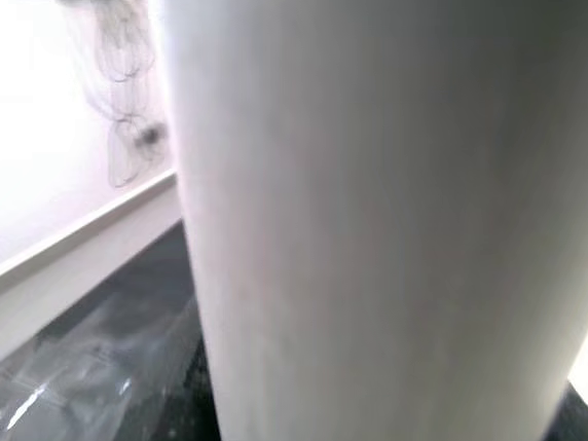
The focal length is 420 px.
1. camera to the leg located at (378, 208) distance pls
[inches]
About 1.9 in
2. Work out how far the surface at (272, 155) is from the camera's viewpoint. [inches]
About 2.0 in
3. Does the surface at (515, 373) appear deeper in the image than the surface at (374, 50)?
Yes
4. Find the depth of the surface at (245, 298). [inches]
About 2.4 in
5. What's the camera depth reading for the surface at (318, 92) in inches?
About 1.8 in
